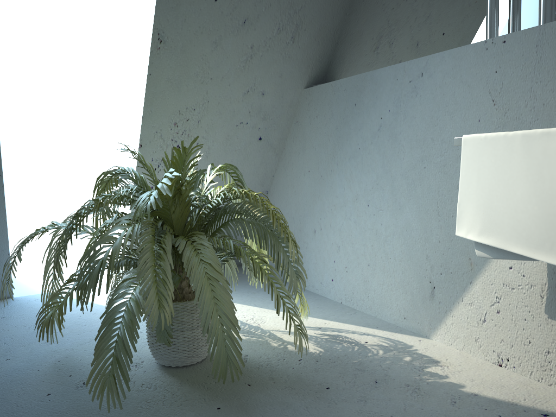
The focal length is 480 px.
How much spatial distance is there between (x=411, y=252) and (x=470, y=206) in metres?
0.58

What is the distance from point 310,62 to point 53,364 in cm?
201

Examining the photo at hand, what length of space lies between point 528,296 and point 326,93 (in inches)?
59.0

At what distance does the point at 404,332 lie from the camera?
7.27ft

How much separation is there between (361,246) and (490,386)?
98 centimetres

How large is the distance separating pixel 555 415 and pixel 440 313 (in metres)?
0.64

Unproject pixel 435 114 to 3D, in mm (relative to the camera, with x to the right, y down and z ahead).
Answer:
(659, -392, 2017)

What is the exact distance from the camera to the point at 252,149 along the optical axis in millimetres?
3018

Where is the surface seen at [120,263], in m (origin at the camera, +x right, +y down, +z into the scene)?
(-0.55, 0.19, 1.67)

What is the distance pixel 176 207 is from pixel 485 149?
3.63 ft

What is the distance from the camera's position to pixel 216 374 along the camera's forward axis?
155 cm

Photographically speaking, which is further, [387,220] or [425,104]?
[387,220]

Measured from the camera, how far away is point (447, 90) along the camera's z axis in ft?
6.42

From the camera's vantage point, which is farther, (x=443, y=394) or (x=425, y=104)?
(x=425, y=104)

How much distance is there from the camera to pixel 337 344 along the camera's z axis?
6.87 feet

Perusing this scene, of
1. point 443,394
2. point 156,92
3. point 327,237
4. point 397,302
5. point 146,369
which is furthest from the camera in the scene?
point 327,237

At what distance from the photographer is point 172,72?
8.05 feet

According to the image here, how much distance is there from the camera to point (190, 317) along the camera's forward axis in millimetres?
1856

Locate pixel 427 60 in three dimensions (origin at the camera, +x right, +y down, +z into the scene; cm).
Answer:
(63, -63, 204)

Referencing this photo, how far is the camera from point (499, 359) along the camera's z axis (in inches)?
71.9

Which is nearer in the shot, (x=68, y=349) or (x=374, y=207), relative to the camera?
(x=68, y=349)

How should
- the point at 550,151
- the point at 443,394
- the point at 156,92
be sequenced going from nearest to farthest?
the point at 550,151 < the point at 443,394 < the point at 156,92

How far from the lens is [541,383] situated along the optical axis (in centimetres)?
168
